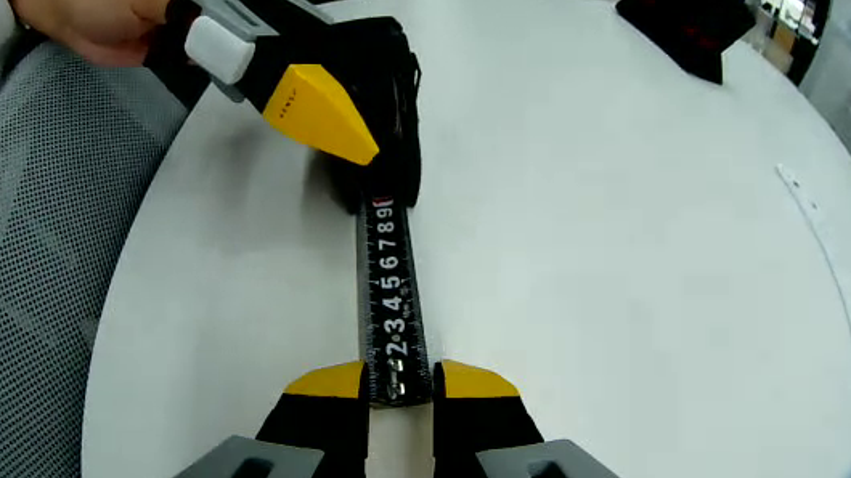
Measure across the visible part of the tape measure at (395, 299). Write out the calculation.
Actual size ≈ 2.3 cm
Edge pixels: (360, 305), (417, 296)
Size in pixels = √((417 - 360)² + (305 - 296)²) = 58 px
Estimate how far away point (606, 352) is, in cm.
12.0
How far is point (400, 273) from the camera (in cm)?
13.9
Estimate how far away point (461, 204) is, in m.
0.181
